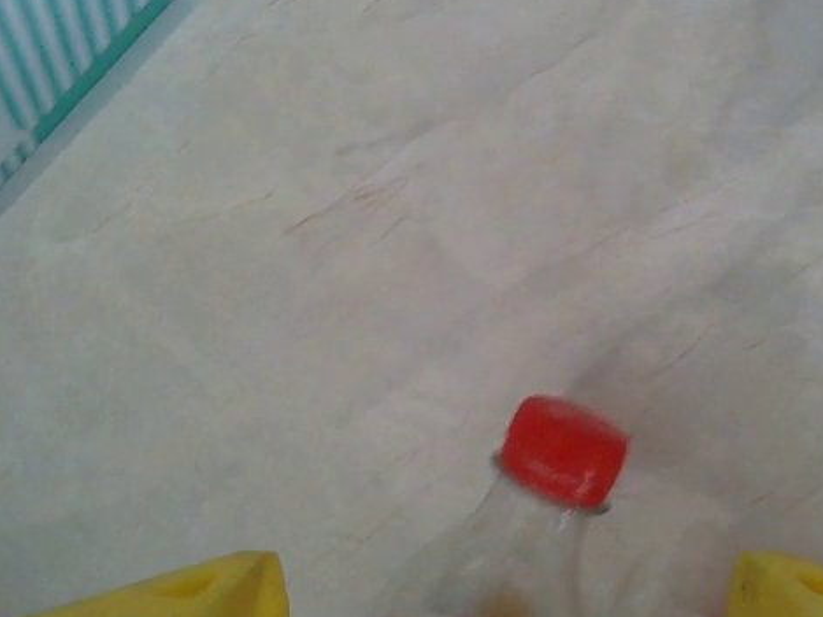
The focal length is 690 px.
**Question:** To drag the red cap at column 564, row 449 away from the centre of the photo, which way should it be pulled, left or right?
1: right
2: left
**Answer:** 1: right

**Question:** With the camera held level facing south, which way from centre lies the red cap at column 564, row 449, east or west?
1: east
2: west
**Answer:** 2: west

